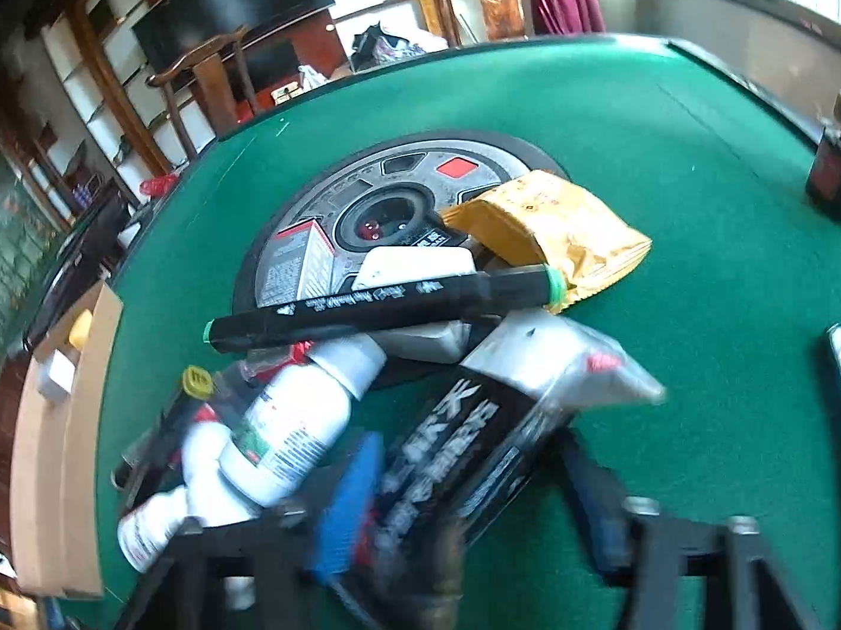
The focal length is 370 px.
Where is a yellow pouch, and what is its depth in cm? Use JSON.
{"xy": [557, 228], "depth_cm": 14.5}
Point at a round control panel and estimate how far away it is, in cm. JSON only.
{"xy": [409, 205], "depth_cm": 22.1}
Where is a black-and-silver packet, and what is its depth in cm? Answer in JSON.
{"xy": [469, 459], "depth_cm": 9.9}
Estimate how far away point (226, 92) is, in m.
0.727
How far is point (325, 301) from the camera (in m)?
0.129
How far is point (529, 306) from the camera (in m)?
0.125
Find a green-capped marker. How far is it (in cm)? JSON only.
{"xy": [386, 305], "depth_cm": 12.7}
